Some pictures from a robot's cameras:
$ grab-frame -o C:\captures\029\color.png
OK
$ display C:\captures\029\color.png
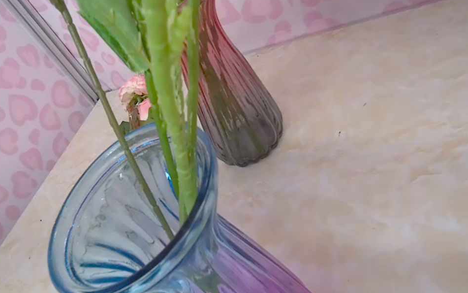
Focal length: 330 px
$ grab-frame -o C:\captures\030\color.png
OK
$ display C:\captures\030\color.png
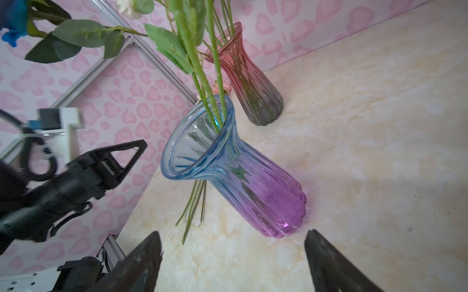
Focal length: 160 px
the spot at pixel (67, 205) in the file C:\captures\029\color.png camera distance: 17.5 cm.
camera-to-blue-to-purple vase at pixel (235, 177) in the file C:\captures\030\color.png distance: 18.3 cm.
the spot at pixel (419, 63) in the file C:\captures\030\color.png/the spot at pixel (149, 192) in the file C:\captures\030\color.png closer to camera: The spot at pixel (419, 63) in the file C:\captures\030\color.png.
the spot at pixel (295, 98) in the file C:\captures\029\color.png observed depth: 50.7 cm.
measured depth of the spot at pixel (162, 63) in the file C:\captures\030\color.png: 84.0 cm.
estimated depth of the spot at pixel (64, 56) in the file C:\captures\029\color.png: 84.9 cm.
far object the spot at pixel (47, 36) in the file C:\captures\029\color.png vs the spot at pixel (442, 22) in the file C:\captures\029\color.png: The spot at pixel (47, 36) in the file C:\captures\029\color.png.
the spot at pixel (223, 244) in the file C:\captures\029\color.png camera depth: 18.2 cm.
